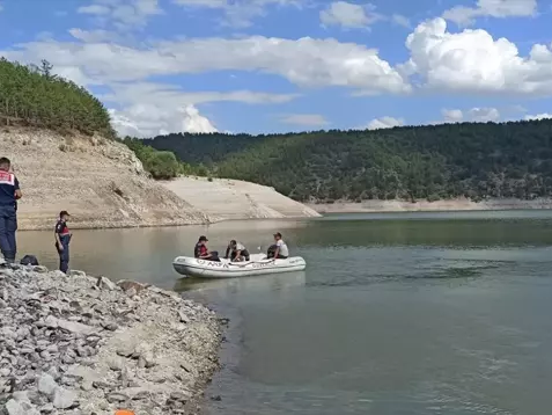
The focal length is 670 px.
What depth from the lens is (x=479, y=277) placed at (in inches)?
1106

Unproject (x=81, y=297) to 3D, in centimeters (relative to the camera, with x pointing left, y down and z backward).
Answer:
(407, 188, -1414)

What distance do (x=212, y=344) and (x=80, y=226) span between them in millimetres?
51950

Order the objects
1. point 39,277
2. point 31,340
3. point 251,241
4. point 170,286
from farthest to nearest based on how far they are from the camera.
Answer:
point 251,241, point 170,286, point 39,277, point 31,340

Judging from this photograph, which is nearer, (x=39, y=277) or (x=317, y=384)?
(x=317, y=384)

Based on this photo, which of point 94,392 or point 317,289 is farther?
point 317,289

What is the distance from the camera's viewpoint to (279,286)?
2559 cm

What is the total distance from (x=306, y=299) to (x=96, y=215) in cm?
4709

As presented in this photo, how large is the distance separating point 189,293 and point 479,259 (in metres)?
19.0

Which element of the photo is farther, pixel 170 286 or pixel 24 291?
pixel 170 286

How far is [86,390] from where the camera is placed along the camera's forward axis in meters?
9.33

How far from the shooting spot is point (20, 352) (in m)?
9.50

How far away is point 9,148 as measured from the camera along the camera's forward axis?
65.5 metres

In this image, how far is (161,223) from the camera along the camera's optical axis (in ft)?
238

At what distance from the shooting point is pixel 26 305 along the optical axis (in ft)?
38.5

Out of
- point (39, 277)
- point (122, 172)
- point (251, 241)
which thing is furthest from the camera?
point (122, 172)

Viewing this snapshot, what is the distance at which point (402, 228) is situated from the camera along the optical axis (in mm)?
70092

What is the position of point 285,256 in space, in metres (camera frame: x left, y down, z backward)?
(-0.42, 2.21, -30.26)

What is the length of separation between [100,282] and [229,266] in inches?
430

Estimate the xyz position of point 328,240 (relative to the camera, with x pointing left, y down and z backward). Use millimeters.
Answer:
(-3985, 2526, -51615)

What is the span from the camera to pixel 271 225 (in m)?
76.5

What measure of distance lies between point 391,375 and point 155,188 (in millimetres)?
66048

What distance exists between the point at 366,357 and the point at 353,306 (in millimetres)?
6541
